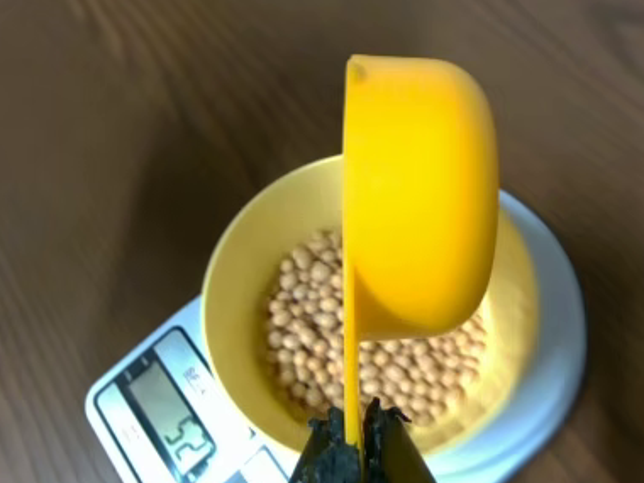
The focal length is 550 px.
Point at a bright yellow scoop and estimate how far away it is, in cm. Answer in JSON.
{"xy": [421, 160], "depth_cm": 9.8}
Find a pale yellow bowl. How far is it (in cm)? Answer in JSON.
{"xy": [292, 209], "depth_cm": 22.8}
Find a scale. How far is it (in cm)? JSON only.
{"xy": [202, 471], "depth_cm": 24.0}
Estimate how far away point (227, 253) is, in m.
0.212
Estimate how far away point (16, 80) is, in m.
0.390
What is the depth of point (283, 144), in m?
0.334
